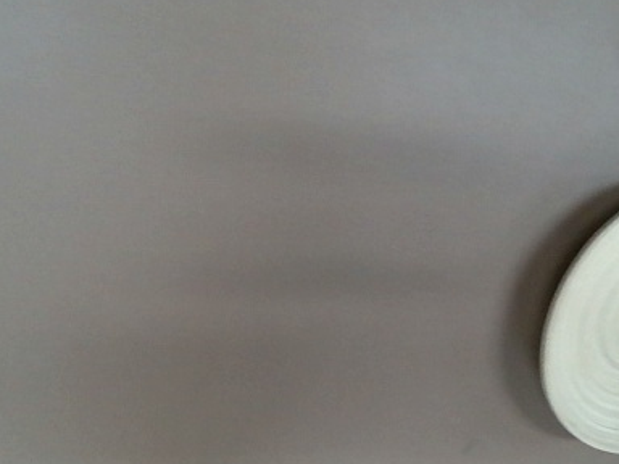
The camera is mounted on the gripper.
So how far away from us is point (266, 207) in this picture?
0.525 m
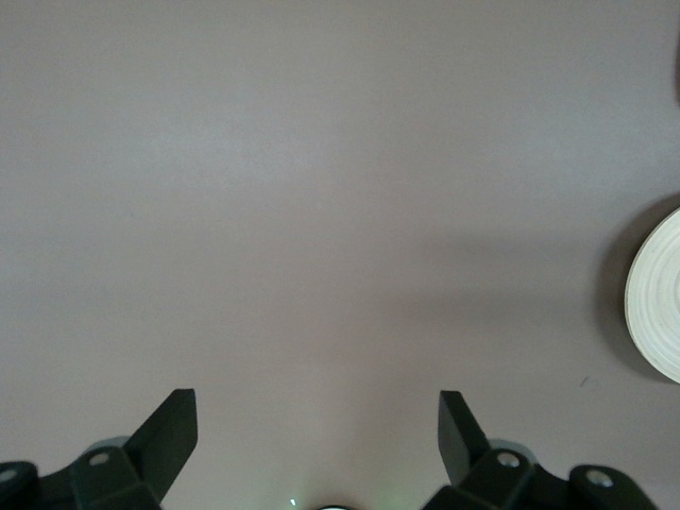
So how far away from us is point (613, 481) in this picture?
0.093 m
